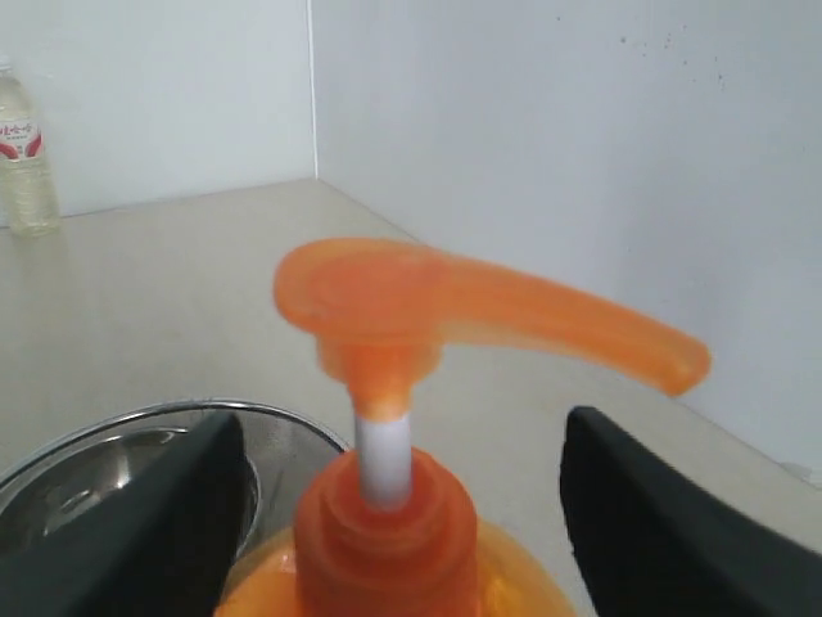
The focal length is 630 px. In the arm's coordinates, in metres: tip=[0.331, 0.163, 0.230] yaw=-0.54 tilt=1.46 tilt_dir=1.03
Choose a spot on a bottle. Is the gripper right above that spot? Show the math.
Bottle: pixel (387, 540)
Going straight down, the gripper lands at: (406, 450)
Gap right in the picture ≈ -0.002 m
Gap up in the picture ≈ -0.015 m
Picture right, in the arm's axes = (cos(yaw), sin(yaw)) = (cos(-0.54), sin(-0.54)) = (0.858, -0.514)
Picture up, in the arm's axes = (-sin(yaw), cos(yaw)) = (0.514, 0.858)
Move = gap right · picture right + gap up · picture up = -0.002 · (0.858, -0.514) + (-0.015) · (0.514, 0.858) = (-0.009, -0.012) m
Goal = tip + move = (0.331, 0.163) + (-0.009, -0.012) = (0.322, 0.151) m
Length of the move = √((-0.009)² + (-0.012)²) = 0.015 m
Lined up (within 0.02 m)? 0.015 < 0.02, so yes
